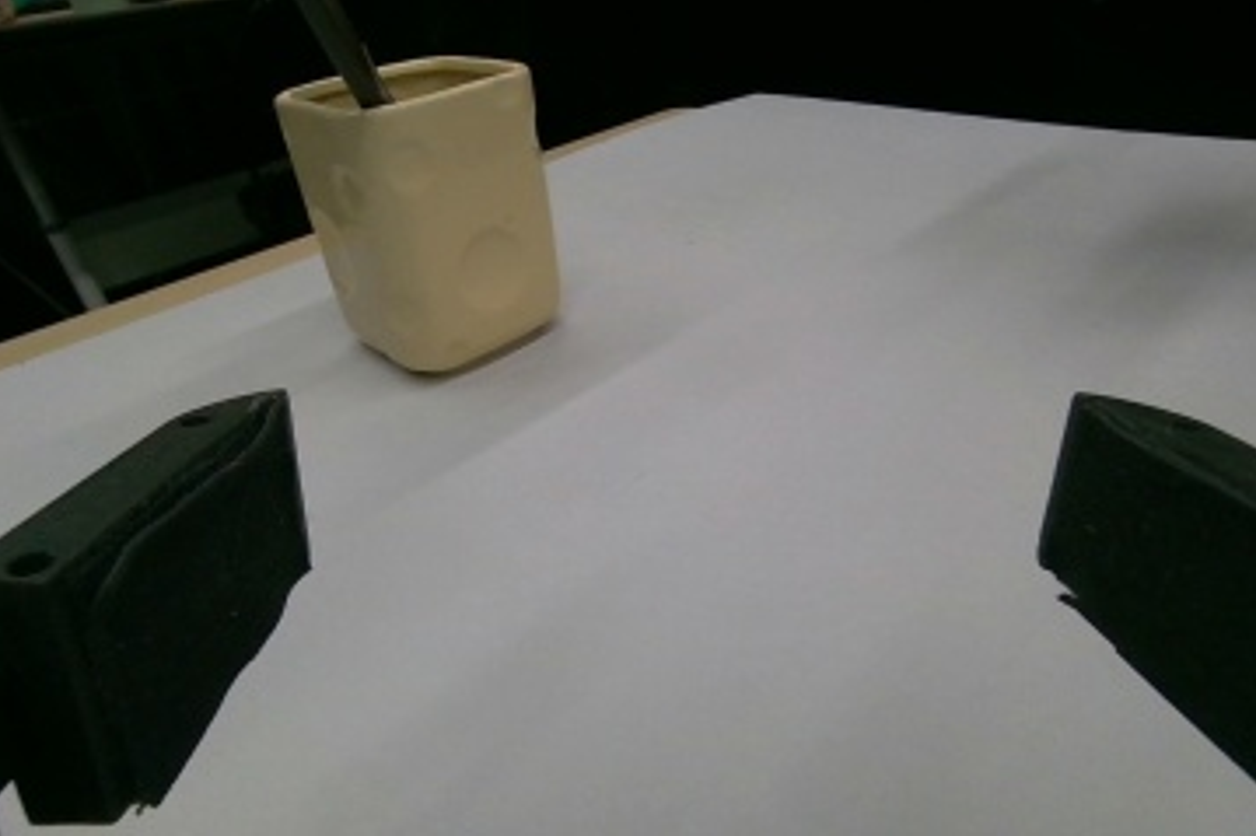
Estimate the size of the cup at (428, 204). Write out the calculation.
Actual size ≈ 13.4 cm
Edge pixels: (396, 63), (465, 366)
Apparent size = sqrt((465 - 396)^2 + (366 - 63)^2) = 311 px
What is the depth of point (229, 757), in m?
0.183
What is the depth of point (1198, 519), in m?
0.069
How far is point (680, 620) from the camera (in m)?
0.207
